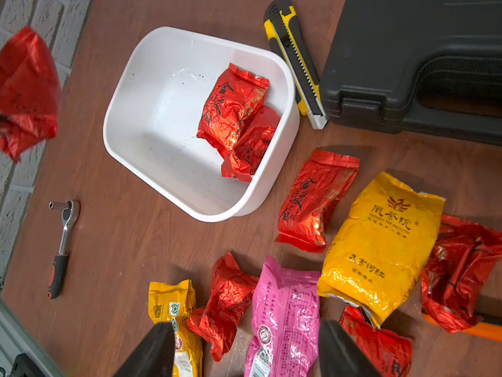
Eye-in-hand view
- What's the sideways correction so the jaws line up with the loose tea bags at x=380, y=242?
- right: 10.2 cm
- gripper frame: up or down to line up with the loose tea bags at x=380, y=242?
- down
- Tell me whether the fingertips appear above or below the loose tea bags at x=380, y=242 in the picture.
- below
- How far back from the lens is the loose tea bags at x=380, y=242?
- around 20.4 cm
